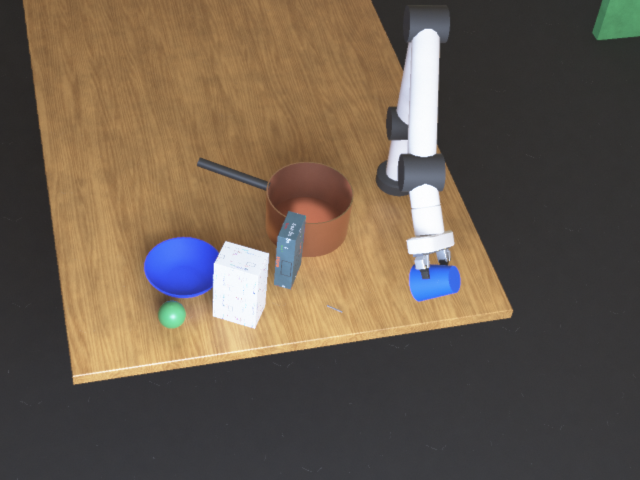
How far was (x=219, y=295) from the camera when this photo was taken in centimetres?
245.4

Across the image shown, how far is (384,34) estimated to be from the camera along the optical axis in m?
3.241

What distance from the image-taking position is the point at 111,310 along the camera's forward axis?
250.0cm

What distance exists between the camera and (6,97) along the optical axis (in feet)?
12.763

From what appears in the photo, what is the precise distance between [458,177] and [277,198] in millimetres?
1211

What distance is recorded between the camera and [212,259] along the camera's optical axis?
2.588 m

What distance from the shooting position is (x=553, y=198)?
3.774 metres

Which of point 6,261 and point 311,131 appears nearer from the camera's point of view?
point 311,131

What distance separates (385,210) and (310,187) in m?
0.189

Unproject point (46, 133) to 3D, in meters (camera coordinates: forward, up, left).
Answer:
(2.858, 0.264, 0.678)

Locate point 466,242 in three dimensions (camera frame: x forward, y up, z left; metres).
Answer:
(2.723, -0.006, -0.346)

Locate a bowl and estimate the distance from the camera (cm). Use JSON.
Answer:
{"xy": [181, 267], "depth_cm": 259.4}

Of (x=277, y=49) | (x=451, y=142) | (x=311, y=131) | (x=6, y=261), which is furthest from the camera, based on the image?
(x=451, y=142)

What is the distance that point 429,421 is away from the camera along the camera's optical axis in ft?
10.313

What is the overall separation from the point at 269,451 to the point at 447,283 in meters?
0.911

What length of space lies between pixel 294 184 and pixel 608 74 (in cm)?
193.5

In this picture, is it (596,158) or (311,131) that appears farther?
(596,158)

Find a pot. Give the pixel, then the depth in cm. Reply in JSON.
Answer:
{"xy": [304, 197], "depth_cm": 277.5}

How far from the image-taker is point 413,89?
2421 mm
